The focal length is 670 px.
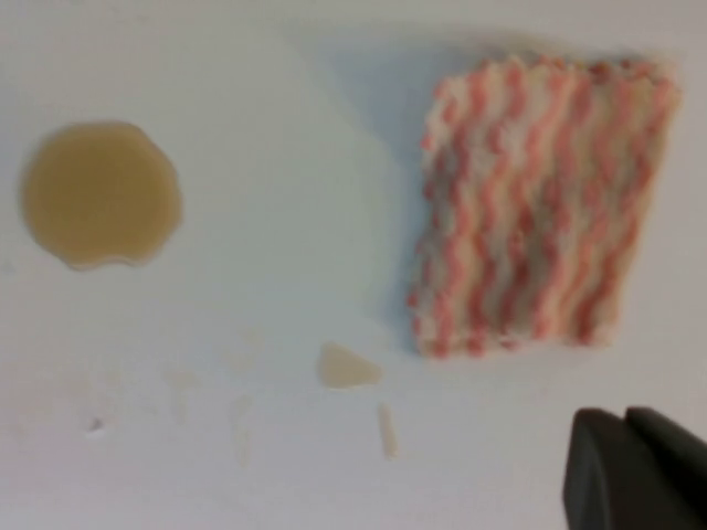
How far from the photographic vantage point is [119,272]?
24.9 centimetres

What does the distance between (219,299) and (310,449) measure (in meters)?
0.07

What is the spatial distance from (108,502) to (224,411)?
5.5 cm

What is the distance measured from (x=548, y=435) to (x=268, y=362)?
105mm

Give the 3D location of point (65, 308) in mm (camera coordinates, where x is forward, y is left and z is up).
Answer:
(251, 104, -14)

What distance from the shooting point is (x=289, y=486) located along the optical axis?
0.817 ft

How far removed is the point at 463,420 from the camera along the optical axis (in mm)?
247

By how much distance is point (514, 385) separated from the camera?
0.807ft

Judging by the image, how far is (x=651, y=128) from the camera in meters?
0.23

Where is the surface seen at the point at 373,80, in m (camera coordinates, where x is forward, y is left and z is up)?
(0.246, -0.011, 0.071)

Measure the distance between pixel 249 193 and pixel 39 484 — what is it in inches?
5.30

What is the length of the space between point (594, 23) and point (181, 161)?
158 mm

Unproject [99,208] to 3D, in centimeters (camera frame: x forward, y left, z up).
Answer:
(24.8, 9.0, 2.4)

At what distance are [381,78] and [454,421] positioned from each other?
12.9 centimetres

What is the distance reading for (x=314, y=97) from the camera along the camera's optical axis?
0.25 meters

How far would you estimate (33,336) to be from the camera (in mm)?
251

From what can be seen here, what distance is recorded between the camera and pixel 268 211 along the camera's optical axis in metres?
0.25

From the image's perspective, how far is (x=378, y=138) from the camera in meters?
0.25
